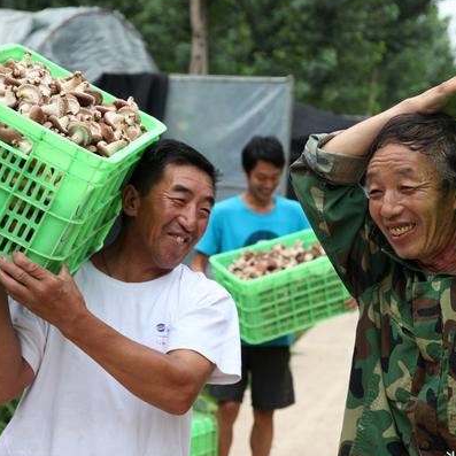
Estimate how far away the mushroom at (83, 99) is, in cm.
284.0
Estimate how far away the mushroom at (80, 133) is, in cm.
260.4
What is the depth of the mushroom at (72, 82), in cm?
290.8
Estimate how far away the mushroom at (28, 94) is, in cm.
266.8
